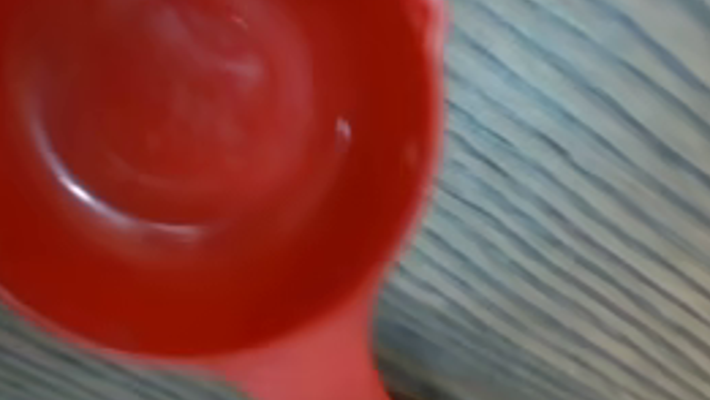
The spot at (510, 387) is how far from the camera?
154 mm.
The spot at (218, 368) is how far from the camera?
118 mm.
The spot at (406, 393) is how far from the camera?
151 mm.
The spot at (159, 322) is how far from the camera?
121 mm.
